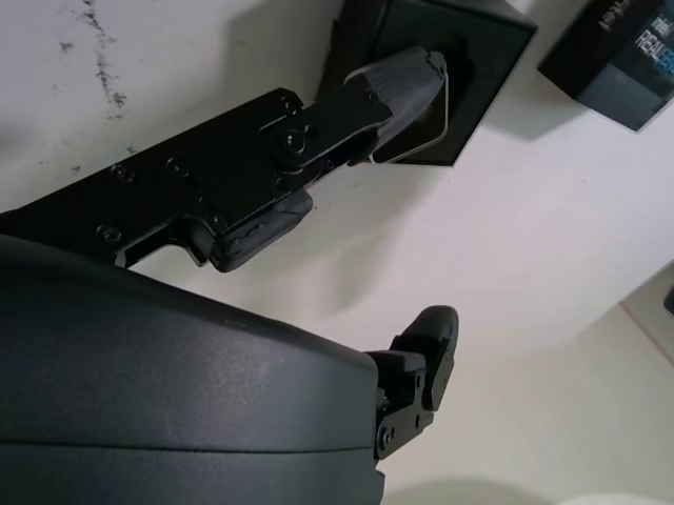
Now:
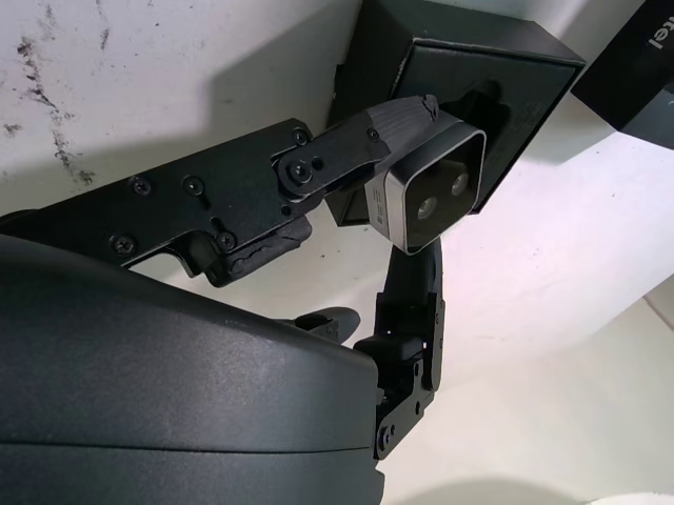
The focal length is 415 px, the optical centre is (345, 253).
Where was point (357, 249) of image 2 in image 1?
[346, 204]
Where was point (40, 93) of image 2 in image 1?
[92, 17]
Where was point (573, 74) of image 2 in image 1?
[527, 36]
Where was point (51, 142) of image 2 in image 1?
[95, 62]
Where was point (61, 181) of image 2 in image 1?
[98, 101]
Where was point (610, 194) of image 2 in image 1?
[578, 177]
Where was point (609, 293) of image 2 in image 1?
[585, 288]
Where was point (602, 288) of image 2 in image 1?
[578, 282]
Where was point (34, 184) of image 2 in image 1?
[75, 101]
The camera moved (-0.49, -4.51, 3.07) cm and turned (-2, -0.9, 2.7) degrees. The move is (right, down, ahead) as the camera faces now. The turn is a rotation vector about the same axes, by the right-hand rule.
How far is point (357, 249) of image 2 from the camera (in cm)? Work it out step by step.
Same point in image 1: (346, 204)
Lens distortion: small
With the camera's turn undone = (346, 204) rotated by (2, 0.9, -2.7) degrees = (350, 189)
Shift in y = 189 - 249 = -60 px
Pixels from centre = 189 - 253 = -64 px
Depth = (focal length * move down - pixels from centre * move ahead) / shift = (415 * (-4.51) - (-64) * 3.07) / (-60) = (-1871.65 - (-196.48)) / (-60) = -1675.17 / (-60) = 27.9 cm
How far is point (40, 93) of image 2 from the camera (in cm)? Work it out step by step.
Same point in image 1: (92, 17)
Lens distortion: small
With the camera's turn undone = (92, 17) rotated by (2, 0.9, -2.7) degrees = (85, 12)
Shift in y = 12 - 93 = -81 px
Pixels from centre = 12 - 253 = -241 px
Depth = (focal length * move down - pixels from centre * move ahead) / shift = (415 * (-4.51) - (-241) * 3.07) / (-81) = (-1871.65 - (-739.87)) / (-81) = -1131.78 / (-81) = 14.0 cm
